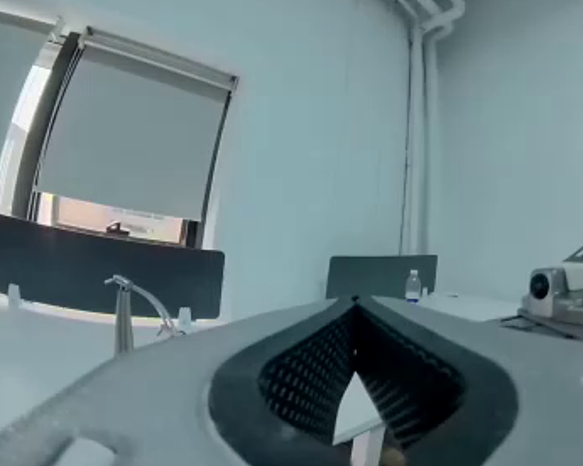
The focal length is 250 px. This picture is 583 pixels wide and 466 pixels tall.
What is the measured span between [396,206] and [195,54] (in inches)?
53.86

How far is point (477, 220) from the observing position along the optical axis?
51.22 inches

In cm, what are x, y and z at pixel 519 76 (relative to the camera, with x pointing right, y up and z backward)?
(140.6, 94.7, -97.6)

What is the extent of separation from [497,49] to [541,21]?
0.384 metres

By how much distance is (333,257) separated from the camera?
111.5 centimetres

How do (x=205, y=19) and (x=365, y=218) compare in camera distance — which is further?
(x=365, y=218)

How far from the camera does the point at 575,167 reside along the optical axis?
776 mm

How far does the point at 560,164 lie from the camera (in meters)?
0.848

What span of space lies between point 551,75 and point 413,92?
0.957 meters

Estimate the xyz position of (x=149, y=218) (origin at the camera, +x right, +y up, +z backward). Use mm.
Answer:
(-749, 52, -1344)

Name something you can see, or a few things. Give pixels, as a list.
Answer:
- lamp (122, 314)

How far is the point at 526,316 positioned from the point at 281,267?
1047mm

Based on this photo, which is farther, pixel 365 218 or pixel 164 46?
pixel 365 218

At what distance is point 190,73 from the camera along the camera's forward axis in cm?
104.6

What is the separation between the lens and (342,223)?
4.220 ft

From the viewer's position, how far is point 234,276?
1062 mm

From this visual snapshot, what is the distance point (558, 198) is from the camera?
875mm
